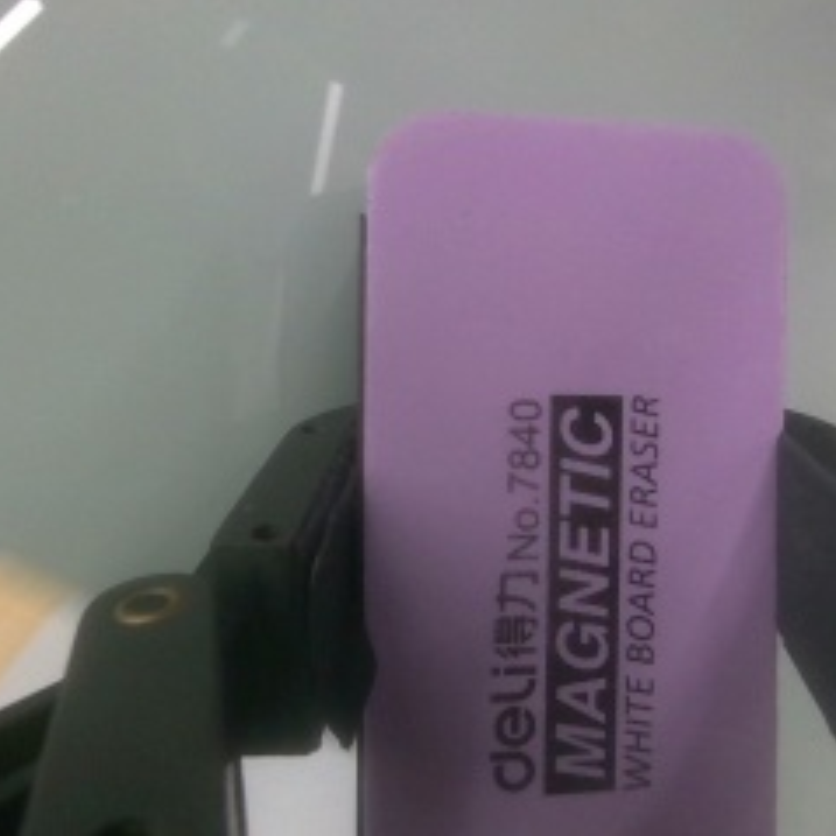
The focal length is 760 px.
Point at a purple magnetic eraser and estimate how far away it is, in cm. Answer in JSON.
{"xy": [575, 302], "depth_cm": 8.1}
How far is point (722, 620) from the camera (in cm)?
8.2
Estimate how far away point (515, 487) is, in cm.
7.9
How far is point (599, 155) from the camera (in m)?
0.082
